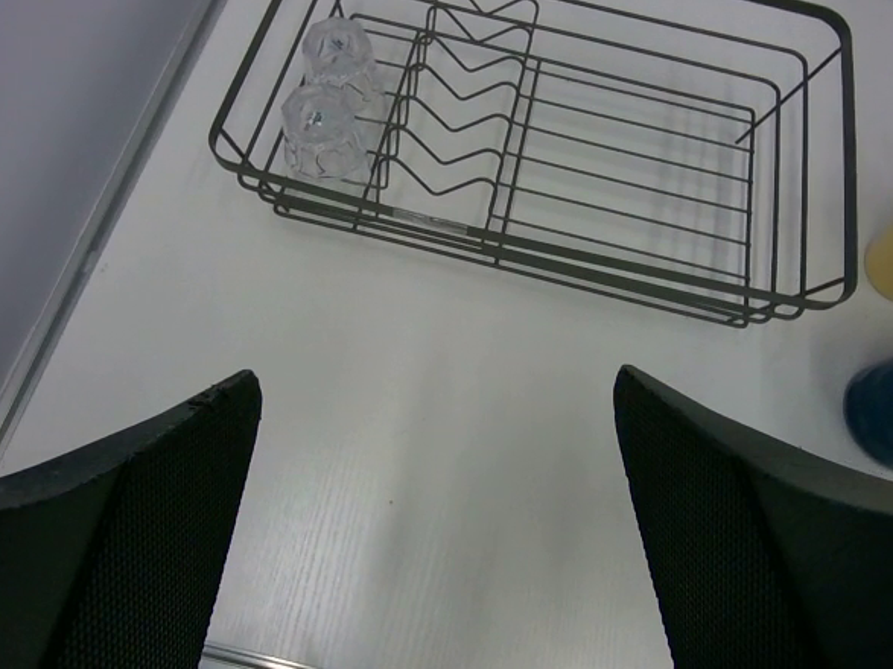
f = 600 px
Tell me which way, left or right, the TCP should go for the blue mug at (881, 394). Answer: right
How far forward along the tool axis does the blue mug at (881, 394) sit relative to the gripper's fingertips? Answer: 13 centimeters
